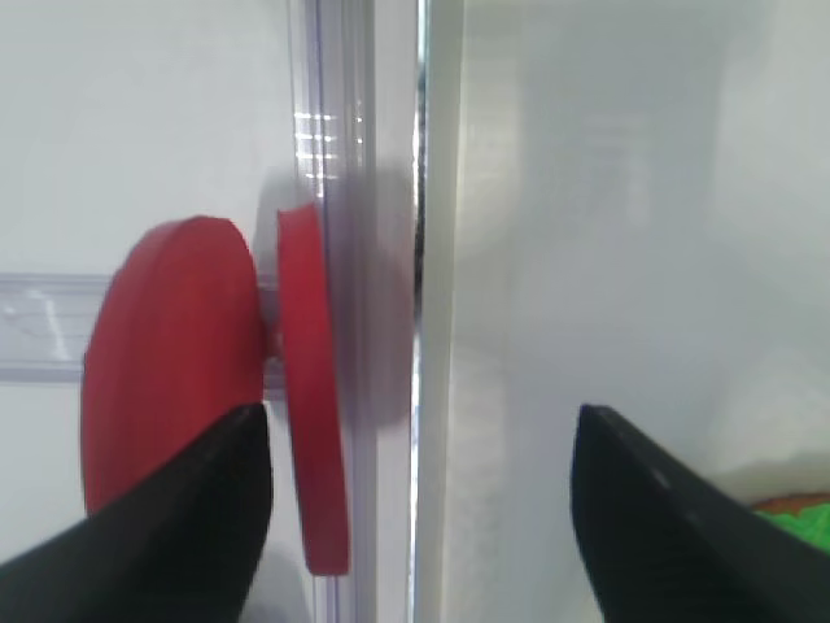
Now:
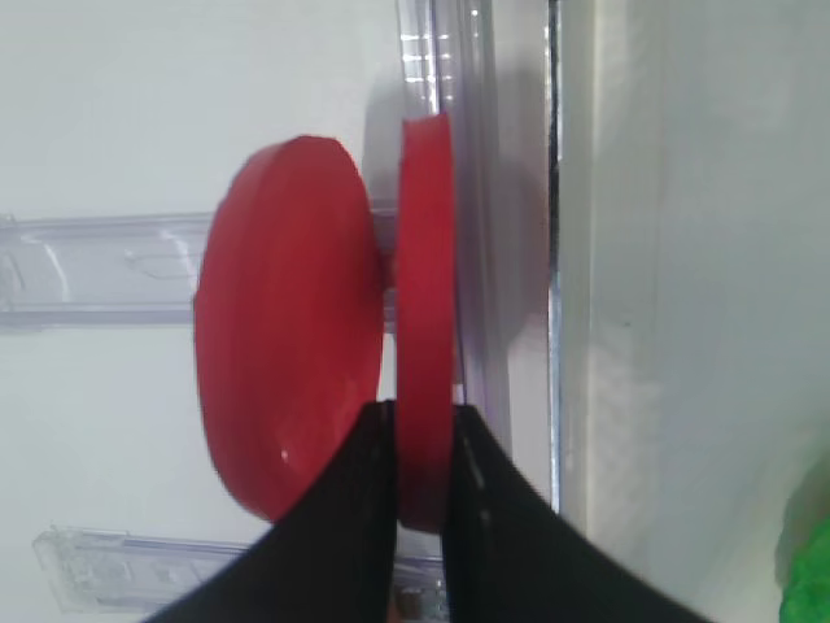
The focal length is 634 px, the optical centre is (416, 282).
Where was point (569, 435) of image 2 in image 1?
[429, 501]
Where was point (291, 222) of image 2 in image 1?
[179, 295]
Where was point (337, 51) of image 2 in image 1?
[237, 143]
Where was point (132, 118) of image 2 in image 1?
[29, 183]
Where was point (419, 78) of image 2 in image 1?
[309, 174]
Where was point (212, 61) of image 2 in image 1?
[115, 140]
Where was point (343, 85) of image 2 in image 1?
[239, 172]
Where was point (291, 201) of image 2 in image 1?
[181, 276]
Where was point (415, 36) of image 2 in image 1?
[308, 136]
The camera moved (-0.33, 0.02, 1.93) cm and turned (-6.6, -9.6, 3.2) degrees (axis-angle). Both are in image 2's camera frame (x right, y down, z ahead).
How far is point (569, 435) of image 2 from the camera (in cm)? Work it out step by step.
Match in image 1: (429, 501)
Lens distortion: small
Corrected for the turn = (429, 501) rotated by (6.6, 9.6, -3.2) degrees = (545, 421)
Parallax in x = 545 - 569 = -24 px
Pixels from centre = 545 - 416 = 129 px
Depth = (focal length * move right - pixels from centre * move ahead) / parallax = (634 * (-0.33) - 129 * 1.93) / (-24) = (-209.22 - 248.97) / (-24) = -458.19 / (-24) = 19.1 cm
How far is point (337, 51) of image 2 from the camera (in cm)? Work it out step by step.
Match in image 1: (237, 143)
Lens distortion: small
Corrected for the turn = (237, 143) rotated by (6.6, 9.6, -3.2) degrees = (334, 78)
Parallax in y = 78 - 51 = 27 px
Pixels from centre = 78 - 282 = -204 px
Depth = (focal length * move down - pixels from centre * move ahead) / parallax = (634 * 0.02 - (-204) * 1.93) / 27 = (12.68 - (-393.72)) / 27 = 406.4 / 27 = 15.1 cm
